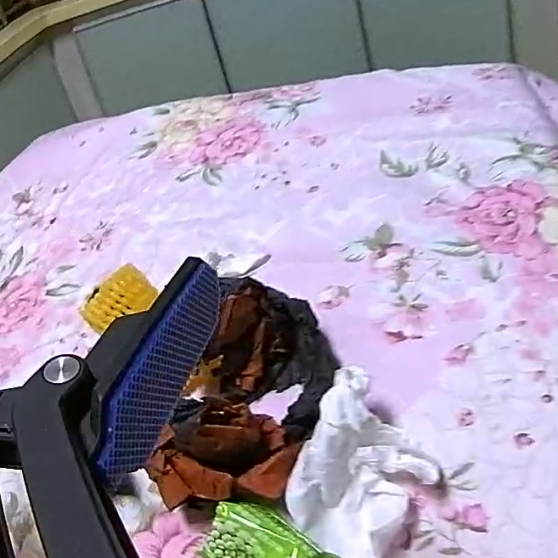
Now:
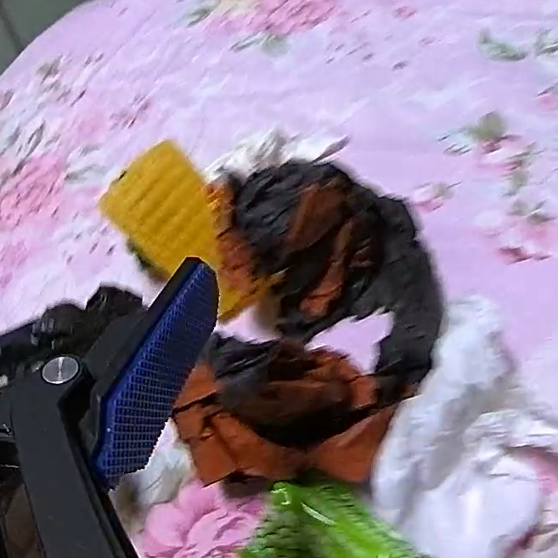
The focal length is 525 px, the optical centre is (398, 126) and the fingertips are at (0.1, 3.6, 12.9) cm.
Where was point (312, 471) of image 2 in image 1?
[241, 491]
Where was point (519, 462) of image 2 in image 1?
[394, 484]
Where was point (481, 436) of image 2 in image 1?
[360, 464]
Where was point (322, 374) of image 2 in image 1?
[242, 421]
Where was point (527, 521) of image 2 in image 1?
[401, 526]
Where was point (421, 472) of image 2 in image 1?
[322, 492]
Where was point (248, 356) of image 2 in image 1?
[190, 408]
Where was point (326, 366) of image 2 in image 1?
[245, 416]
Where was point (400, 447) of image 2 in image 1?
[301, 471]
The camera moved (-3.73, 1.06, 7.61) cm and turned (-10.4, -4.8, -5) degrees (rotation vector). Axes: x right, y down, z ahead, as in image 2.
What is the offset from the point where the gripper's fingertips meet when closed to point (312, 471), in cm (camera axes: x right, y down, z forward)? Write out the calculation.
Match in image 1: (241, 491)
Lens distortion: too large to triangulate
Estimated depth ≈ 14.0 cm
Right of the camera ≈ -2.8 cm
Down from the camera ≈ 11.1 cm
Offset = (right, down, depth) - fingertips = (-2.8, 11.1, 14.0) - (0.1, 3.6, 12.9) = (-2.9, 7.5, 1.1) cm
Between the fingers? no
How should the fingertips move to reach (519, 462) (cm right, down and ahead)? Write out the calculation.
Match in image 1: (394, 484)
Lens distortion: too large to triangulate
Estimated depth ≈ 14.5 cm
Right of the camera ≈ 4.0 cm
Down from the camera ≈ 11.2 cm
Offset = (right, down, depth) - fingertips = (4.0, 11.2, 14.5) - (0.1, 3.6, 12.9) = (3.9, 7.6, 1.6) cm
Between the fingers? no
